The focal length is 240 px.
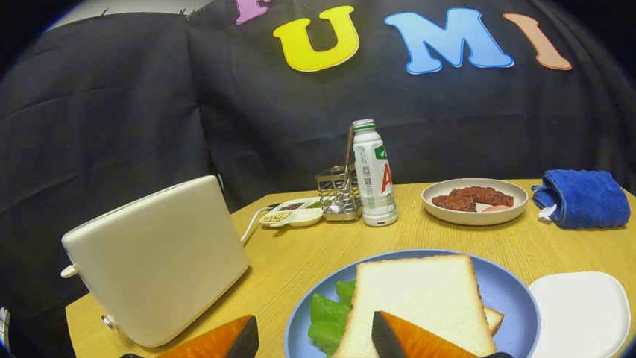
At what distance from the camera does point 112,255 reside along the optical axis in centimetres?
15.4

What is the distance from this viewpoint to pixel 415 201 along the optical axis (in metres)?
0.503

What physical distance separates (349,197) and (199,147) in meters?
0.832

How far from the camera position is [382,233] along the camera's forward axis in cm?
38.2

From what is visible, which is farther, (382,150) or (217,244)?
(382,150)

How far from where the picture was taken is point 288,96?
85.0 centimetres

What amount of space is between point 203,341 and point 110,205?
0.850 metres

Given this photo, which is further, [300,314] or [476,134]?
[476,134]

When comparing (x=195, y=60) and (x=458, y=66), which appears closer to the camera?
(x=458, y=66)

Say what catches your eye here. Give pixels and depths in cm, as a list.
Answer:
- leafy greens (326, 318): 17.2 cm

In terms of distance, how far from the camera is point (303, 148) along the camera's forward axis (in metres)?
0.857

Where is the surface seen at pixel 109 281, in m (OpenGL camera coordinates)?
(-0.194, -0.094, -0.143)

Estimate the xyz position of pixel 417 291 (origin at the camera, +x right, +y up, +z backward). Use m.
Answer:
(0.079, -0.096, -0.158)

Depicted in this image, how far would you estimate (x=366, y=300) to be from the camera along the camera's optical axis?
0.536 feet

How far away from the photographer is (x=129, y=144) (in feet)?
2.362

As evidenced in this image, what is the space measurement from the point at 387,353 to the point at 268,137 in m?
0.896

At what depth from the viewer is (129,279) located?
0.532ft

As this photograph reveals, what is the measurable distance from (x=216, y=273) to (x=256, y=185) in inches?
28.80
